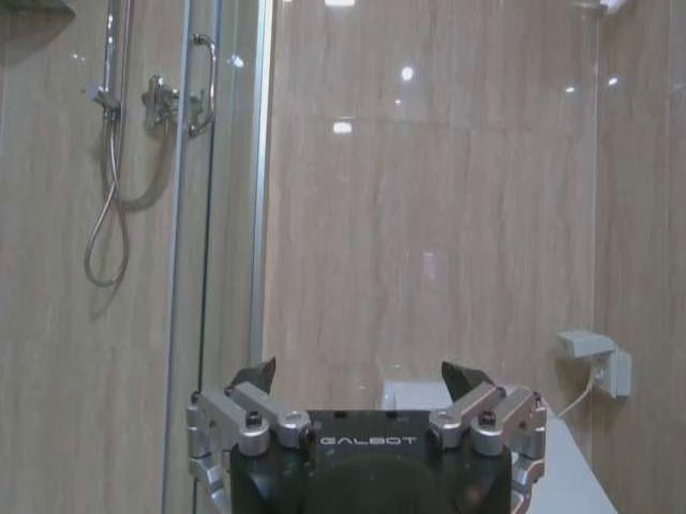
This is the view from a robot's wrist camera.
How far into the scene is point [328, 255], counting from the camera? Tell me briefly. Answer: From the lens, point [328, 255] is about 108.7 cm away.
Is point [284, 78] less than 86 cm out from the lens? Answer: No
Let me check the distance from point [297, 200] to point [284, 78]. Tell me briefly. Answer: The distance of point [297, 200] from point [284, 78] is about 30.8 cm.
